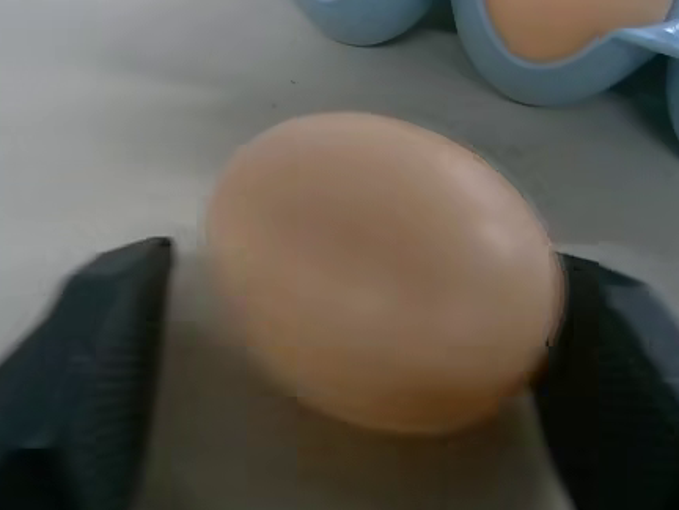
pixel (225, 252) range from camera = 81 mm
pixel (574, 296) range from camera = 84 mm
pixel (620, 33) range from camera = 105 mm
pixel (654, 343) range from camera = 71 mm
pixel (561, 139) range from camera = 131 mm
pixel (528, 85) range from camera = 123 mm
